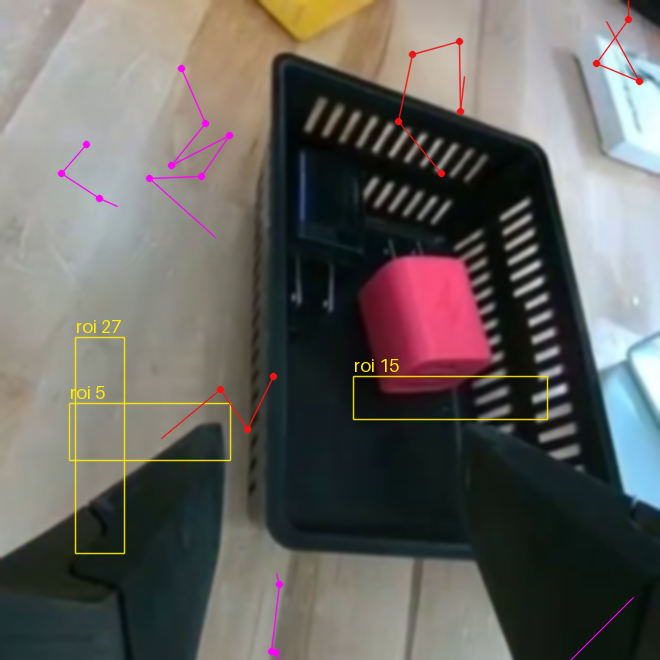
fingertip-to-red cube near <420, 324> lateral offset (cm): right: 3
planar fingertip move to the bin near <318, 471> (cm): left: 0 / down: 5
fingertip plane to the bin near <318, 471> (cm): 9
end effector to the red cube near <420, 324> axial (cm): 11
